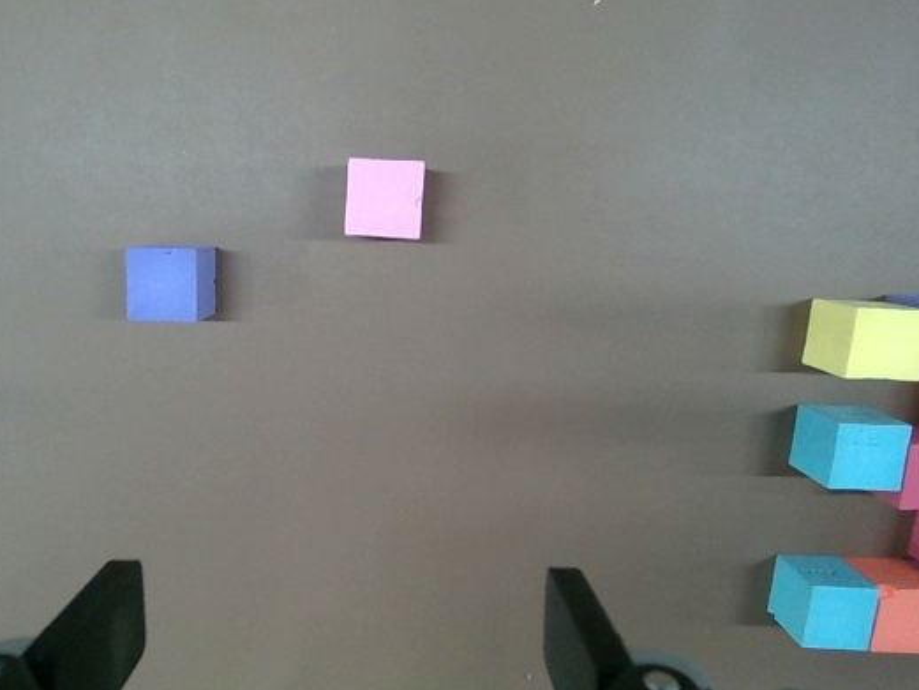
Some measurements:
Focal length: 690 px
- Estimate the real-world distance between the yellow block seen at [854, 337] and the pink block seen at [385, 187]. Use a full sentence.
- The yellow block seen at [854, 337] and the pink block seen at [385, 187] are 40 centimetres apart.
